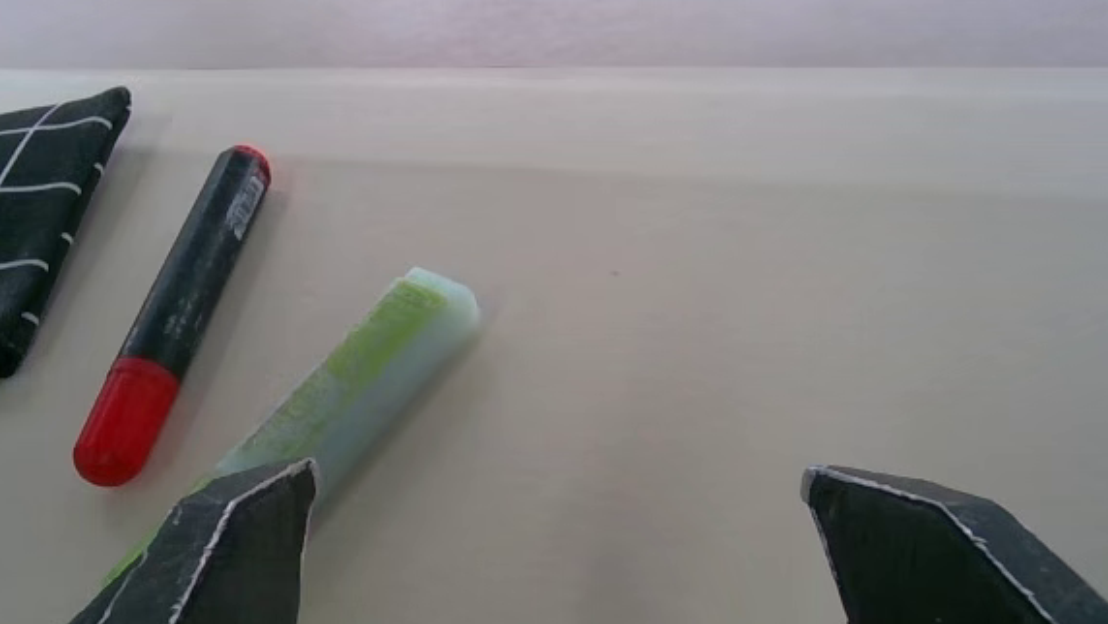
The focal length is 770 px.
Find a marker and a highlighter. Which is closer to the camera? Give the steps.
Marker: at (175, 316), depth ≈ 21.3 cm
Highlighter: at (349, 398), depth ≈ 18.6 cm
Comparison: 18.6 < 21.3
Closer: highlighter
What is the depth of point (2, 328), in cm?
22.6
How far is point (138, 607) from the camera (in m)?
0.06
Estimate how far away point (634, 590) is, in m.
0.15
